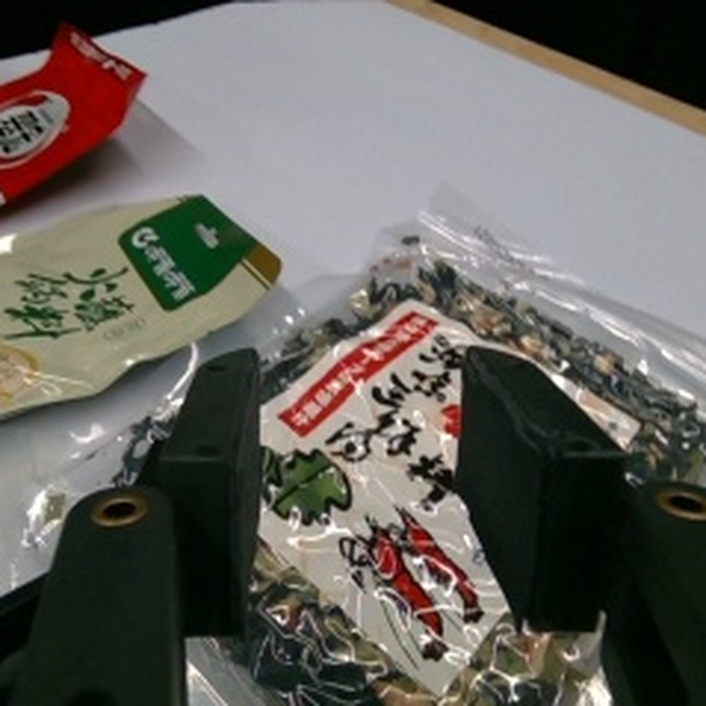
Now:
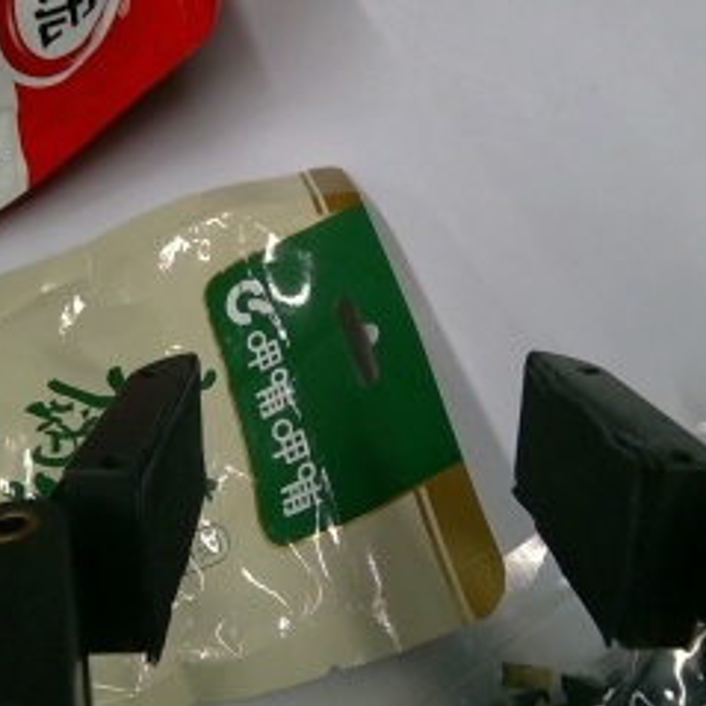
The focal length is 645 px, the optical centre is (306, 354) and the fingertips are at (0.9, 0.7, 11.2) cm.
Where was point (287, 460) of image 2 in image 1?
[174, 284]
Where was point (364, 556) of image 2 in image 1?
[218, 296]
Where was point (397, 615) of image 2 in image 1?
[236, 306]
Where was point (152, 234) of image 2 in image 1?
[84, 221]
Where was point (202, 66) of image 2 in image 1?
[102, 163]
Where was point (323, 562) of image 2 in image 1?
[196, 308]
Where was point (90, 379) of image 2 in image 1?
[52, 275]
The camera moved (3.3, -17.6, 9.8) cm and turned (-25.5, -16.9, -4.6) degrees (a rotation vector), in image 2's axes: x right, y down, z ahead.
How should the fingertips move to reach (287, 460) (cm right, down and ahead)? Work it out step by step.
In image 1: (174, 284)
Lens distortion: small
With the camera's turn undone = (174, 284) rotated by (25.5, 16.9, 4.6) degrees = (384, -46)
Shift in y = -46 - 460 = -506 px
Pixels from centre = -46 - 354 = -400 px
Depth = (focal length · move down - pixels from centre · move ahead) / shift = (645 · (-17.6) - (-400) · 9.8) / (-506) = (-11352 - (-3920)) / (-506) = -7432 / (-506) = 14.7 cm
Right of the camera = (x - centre x) · depth / focal length = (287 - 306) · 14.7 / 645 = -0.4 cm
Down from the camera = (y - centre y) · depth / focal length = (460 - 354) · 14.7 / 645 = 2.4 cm
From the fingertips = (right, down, depth) - fingertips = (-0.4, 2.4, 14.7) - (0.9, 0.7, 11.2) = (-1.3, 1.7, 3.5) cm
Would the fingertips close on that exact spot? no
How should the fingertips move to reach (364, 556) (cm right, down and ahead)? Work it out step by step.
In image 1: (218, 296)
Lens distortion: small
With the camera's turn undone = (218, 296) rotated by (25.5, 16.9, 4.6) degrees = (433, -31)
Shift in y = -31 - 556 = -587 px
Pixels from centre = -31 - 354 = -385 px
Depth = (focal length · move down - pixels from centre · move ahead) / shift = (645 · (-17.6) - (-385) · 9.8) / (-587) = (-11352 - (-3773)) / (-587) = -7579 / (-587) = 12.9 cm
Right of the camera = (x - centre x) · depth / focal length = (364 - 306) · 12.9 / 645 = 1.2 cm
Down from the camera = (y - centre y) · depth / focal length = (556 - 354) · 12.9 / 645 = 4.0 cm
From the fingertips = (right, down, depth) - fingertips = (1.2, 4.0, 12.9) - (0.9, 0.7, 11.2) = (0.3, 3.3, 1.7) cm
Would the fingertips close on that exact spot? no
